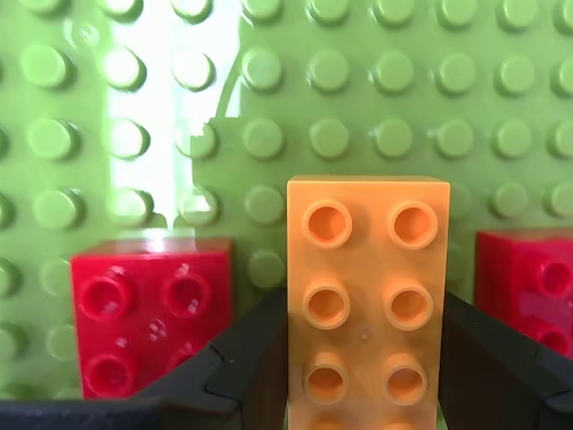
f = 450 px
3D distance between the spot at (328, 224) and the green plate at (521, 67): 6.8 centimeters.
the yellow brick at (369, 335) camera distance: 9.2 centimeters.
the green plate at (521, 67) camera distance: 11.1 centimeters.
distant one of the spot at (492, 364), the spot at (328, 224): The spot at (328, 224).
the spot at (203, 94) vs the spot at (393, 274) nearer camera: The spot at (393, 274).
